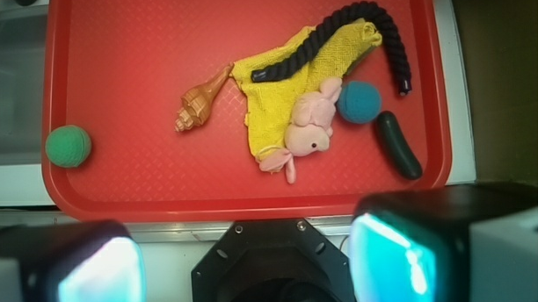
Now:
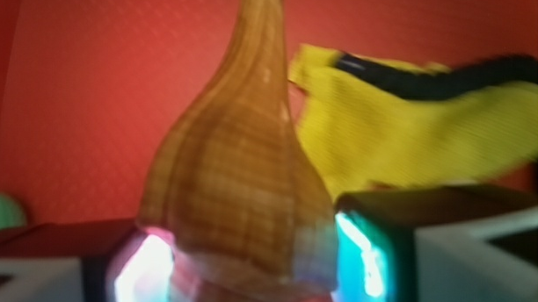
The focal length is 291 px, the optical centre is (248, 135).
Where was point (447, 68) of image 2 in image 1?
[315, 19]
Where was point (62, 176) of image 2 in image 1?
[110, 113]
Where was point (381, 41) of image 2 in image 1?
[274, 12]
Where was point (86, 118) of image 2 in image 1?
[119, 79]
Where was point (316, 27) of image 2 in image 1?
[236, 11]
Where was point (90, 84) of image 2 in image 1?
[118, 61]
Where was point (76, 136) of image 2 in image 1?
[114, 90]
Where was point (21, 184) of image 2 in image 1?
[86, 122]
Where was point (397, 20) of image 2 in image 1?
out of view
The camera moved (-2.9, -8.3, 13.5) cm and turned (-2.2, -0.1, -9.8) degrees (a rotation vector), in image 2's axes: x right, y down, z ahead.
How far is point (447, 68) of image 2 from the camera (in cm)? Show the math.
Same point in image 1: (315, 19)
Lens distortion: too large to triangulate
Depth ≈ 17.5 cm
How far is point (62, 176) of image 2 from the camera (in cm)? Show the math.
Same point in image 1: (110, 113)
Lens distortion: too large to triangulate
Depth ≈ 16.4 cm
